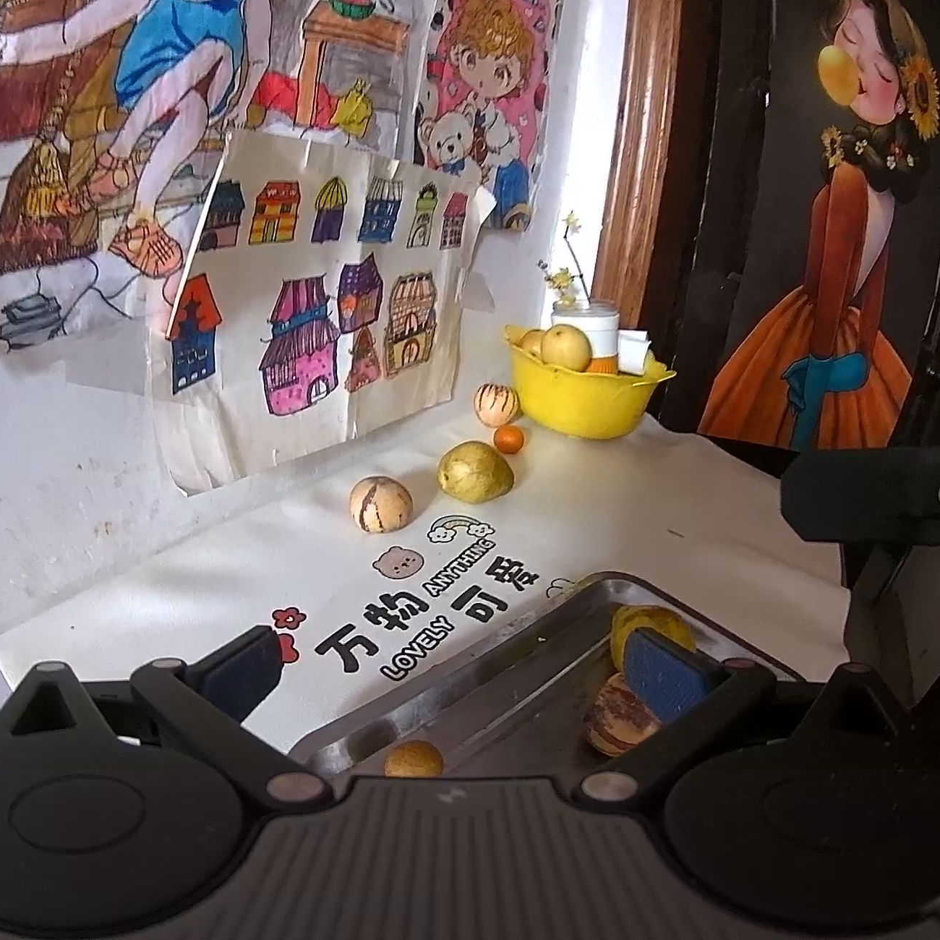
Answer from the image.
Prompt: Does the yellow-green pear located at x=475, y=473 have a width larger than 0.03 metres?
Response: yes

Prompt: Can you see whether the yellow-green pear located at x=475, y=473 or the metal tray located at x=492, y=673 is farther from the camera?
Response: yellow-green pear

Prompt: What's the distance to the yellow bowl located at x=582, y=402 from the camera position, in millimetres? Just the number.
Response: 587

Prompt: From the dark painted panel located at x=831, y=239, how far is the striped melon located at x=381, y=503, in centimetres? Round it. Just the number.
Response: 101

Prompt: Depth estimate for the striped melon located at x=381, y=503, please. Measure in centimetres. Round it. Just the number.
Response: 41

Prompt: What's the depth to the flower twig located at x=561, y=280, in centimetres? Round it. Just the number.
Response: 64

